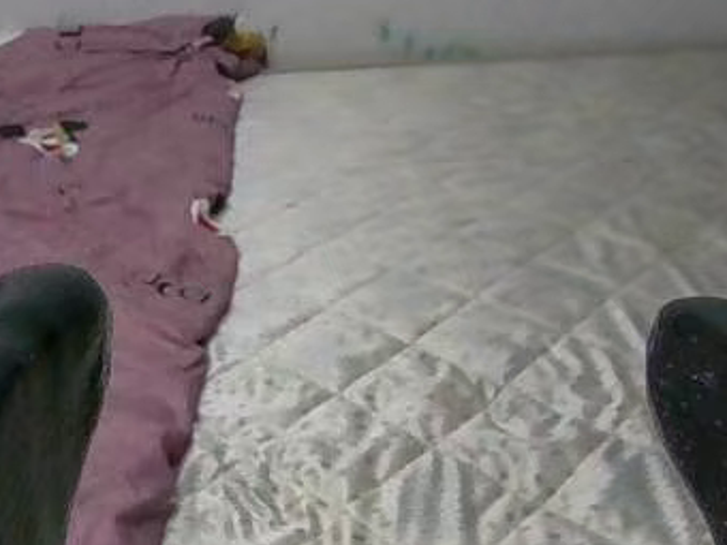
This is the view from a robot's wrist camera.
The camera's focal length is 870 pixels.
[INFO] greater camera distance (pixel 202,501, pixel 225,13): pixel 225,13
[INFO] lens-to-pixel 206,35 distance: 1332 millimeters
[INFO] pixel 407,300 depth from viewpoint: 816 millimeters
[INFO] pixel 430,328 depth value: 774 millimeters
